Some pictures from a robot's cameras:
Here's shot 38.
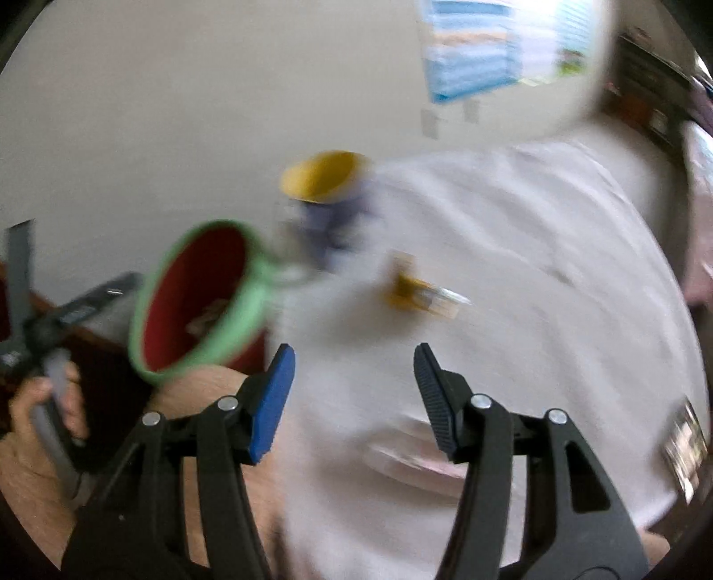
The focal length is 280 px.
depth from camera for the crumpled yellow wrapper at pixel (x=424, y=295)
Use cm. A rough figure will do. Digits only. 24
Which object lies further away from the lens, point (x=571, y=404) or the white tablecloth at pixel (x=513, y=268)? white tablecloth at pixel (x=513, y=268)
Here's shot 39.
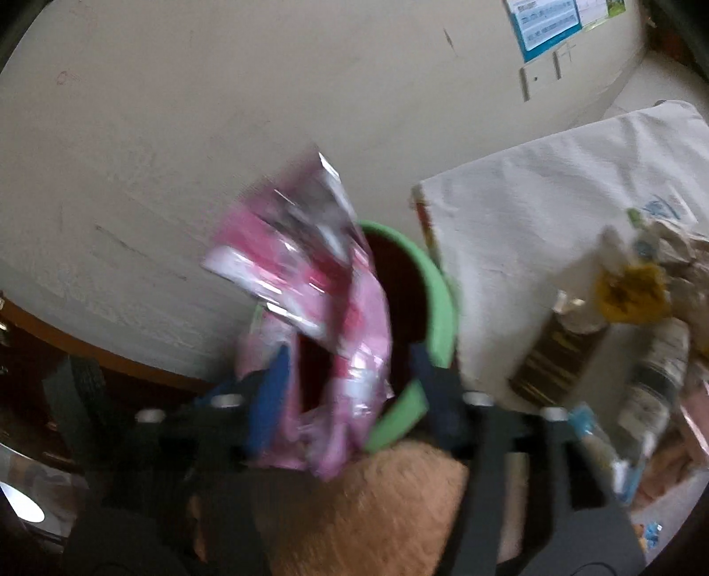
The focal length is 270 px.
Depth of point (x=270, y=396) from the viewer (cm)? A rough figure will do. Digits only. 8
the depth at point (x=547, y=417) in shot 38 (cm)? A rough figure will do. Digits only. 6
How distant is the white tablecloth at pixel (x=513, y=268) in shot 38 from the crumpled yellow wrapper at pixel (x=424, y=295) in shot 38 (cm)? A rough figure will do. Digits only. 11
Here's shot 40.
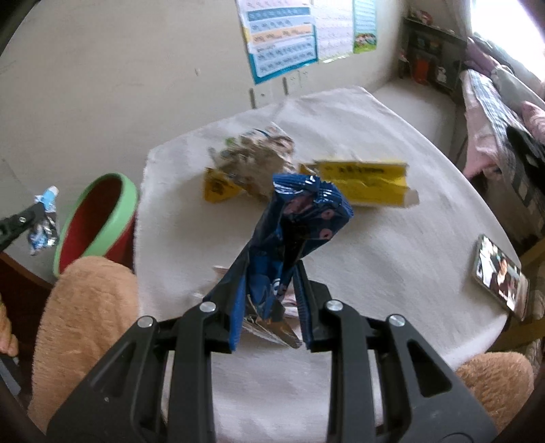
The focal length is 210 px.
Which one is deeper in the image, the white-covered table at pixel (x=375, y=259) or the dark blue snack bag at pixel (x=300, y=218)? white-covered table
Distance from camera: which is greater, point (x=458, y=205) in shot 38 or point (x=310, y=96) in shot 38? point (x=310, y=96) in shot 38
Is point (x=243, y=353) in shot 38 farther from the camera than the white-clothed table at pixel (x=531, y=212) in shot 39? Yes
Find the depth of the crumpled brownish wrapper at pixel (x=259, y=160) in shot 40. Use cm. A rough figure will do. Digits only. 23
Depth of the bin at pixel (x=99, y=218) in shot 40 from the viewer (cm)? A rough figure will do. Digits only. 36
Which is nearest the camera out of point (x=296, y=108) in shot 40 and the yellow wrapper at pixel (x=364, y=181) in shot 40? yellow wrapper at pixel (x=364, y=181) in shot 40
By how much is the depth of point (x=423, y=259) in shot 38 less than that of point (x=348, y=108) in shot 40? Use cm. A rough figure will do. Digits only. 10
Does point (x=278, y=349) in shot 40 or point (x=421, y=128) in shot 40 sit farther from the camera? point (x=421, y=128) in shot 40
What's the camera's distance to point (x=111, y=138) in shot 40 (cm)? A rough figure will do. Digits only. 40
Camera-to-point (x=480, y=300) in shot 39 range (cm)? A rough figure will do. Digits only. 21
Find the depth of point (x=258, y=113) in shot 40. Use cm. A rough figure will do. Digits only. 40
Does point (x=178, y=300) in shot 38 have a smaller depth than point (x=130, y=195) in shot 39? No
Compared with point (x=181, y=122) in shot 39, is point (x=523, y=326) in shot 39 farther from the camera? No
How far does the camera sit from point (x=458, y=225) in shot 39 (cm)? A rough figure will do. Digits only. 25
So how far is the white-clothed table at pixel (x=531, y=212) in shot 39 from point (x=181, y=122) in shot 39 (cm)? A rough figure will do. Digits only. 40
